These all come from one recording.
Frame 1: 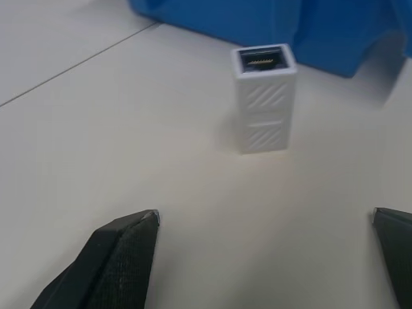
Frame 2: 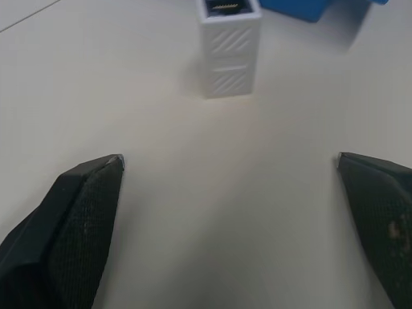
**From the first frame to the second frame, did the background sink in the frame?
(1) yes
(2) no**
2

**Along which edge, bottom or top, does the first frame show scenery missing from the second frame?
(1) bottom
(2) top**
2

